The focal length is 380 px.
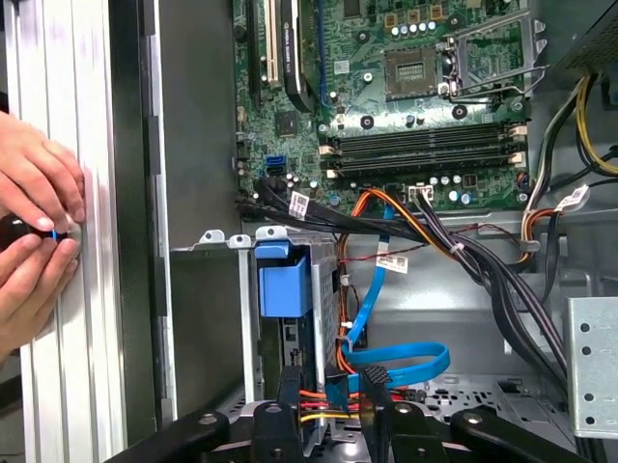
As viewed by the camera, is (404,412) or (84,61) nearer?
(404,412)

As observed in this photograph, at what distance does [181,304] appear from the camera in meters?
0.25

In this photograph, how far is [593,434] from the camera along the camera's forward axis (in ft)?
0.54

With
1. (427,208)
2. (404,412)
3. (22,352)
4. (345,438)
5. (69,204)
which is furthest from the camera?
(22,352)

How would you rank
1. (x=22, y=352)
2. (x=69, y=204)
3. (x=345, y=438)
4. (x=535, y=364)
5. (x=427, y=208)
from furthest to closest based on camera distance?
(x=22, y=352)
(x=69, y=204)
(x=427, y=208)
(x=345, y=438)
(x=535, y=364)

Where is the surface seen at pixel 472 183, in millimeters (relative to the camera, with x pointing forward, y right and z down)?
(306, 133, -42)

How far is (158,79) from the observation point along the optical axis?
207 millimetres

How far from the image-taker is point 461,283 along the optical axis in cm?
33.1

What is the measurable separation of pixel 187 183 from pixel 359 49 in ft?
0.64

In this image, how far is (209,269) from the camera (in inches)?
11.72

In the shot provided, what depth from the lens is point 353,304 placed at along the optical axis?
316mm

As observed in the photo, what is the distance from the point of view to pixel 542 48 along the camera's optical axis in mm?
274

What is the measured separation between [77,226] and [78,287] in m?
0.07

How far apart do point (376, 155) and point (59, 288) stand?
1.184 feet

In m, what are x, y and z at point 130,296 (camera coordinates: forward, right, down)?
(0.203, -0.094, 0.032)

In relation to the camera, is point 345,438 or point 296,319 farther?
point 345,438

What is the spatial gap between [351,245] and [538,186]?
0.16 m

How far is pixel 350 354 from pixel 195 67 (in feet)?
0.76

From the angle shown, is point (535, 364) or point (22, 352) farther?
point (22, 352)

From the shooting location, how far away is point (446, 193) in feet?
1.03

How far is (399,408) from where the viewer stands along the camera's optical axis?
0.388 feet

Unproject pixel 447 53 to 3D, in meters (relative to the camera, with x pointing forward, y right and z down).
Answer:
(0.313, 0.116, -0.150)
